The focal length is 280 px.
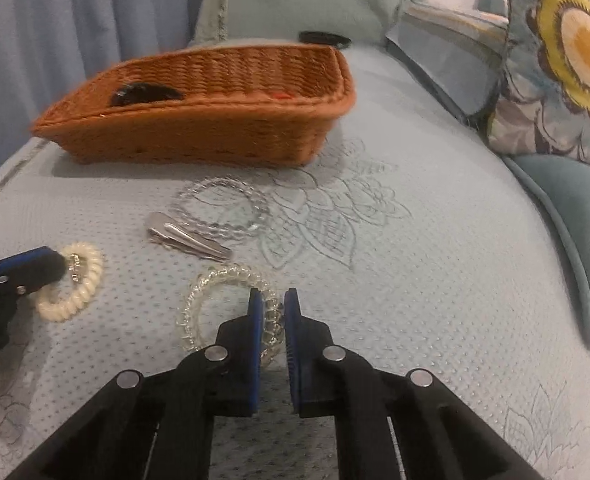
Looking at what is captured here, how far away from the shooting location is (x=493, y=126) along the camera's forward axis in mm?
299

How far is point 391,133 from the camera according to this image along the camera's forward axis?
275 millimetres

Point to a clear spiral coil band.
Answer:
(225, 300)

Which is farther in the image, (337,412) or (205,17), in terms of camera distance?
(205,17)

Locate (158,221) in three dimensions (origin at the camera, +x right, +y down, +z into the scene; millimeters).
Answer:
(-81, -11, 154)

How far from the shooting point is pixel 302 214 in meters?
0.179

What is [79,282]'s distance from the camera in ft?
0.423

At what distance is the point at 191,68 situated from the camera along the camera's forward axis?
28.1 centimetres

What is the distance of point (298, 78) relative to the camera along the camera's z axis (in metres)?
0.284

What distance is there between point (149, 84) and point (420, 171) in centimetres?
26.5

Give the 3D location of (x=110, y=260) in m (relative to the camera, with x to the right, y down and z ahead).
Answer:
(-0.112, 0.014, 0.146)

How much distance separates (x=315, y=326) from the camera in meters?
0.091

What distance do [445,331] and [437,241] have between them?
65mm

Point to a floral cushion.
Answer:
[569,50]

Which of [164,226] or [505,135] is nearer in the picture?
[164,226]

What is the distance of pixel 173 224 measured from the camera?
15.5 centimetres

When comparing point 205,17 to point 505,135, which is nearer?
point 505,135

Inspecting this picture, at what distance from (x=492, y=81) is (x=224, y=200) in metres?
0.429

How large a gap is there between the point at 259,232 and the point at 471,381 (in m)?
0.148
